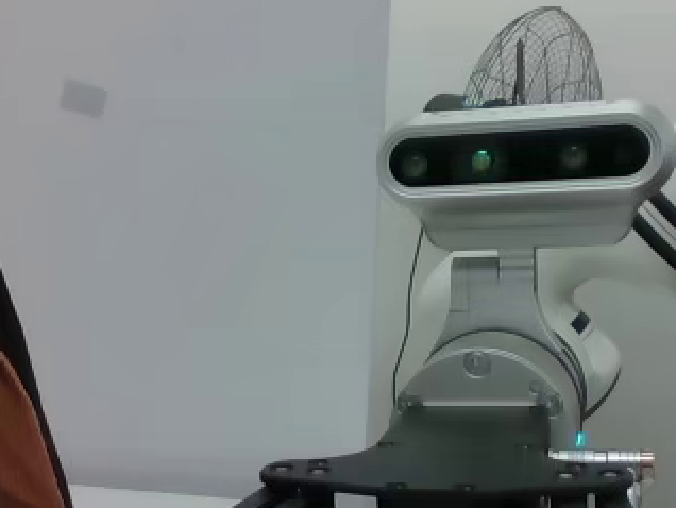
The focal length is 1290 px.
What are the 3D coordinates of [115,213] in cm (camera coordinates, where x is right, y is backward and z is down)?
(-14.9, -86.3, -2.7)

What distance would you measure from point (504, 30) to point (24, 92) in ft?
6.105

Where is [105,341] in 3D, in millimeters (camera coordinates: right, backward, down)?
(-158, -868, 59)

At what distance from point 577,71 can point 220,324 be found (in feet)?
6.218

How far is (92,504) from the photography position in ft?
2.740

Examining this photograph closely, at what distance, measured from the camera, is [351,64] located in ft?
2.777

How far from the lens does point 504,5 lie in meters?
2.627

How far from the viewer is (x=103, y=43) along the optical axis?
85.8 centimetres

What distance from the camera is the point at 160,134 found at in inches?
33.75

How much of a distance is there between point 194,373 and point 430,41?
6.135 ft

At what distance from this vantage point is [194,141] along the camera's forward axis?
856mm

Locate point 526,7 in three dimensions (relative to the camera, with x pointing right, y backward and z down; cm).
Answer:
(37.2, -262.0, -48.9)

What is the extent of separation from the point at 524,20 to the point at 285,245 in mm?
1855

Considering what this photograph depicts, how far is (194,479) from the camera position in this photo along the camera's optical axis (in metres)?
0.871

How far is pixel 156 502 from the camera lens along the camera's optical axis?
84.6cm

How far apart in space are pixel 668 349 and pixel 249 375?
1.971 metres

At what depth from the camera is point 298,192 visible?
853 mm

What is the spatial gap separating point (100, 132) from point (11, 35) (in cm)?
8.8
